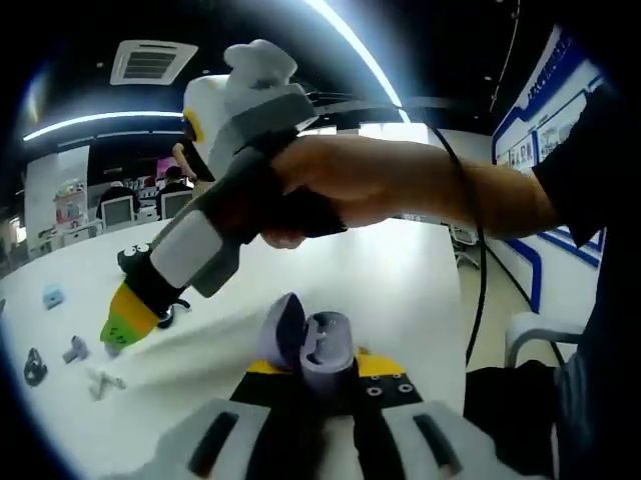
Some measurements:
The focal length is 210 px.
Going straight from the lilac earbud case @ x=310, y=345 to pixel x=242, y=294 covers 0.136m.
The z-distance from the camera to pixel x=326, y=122 is 4.561m.
The camera sees the lilac earbud case @ x=310, y=345 at a depth of 0.087m.
The photo places pixel x=242, y=294 at a depth of 0.199m.
The distance from the camera to pixel x=286, y=270 comes out to 0.266m.
For pixel x=156, y=260 versus pixel x=148, y=215, the deeper object is pixel x=148, y=215.
Of pixel x=147, y=232 and pixel x=399, y=320, nearest the camera position is pixel x=399, y=320.
The segment joining pixel x=326, y=122 and pixel x=286, y=270 has a length of 5.393m.
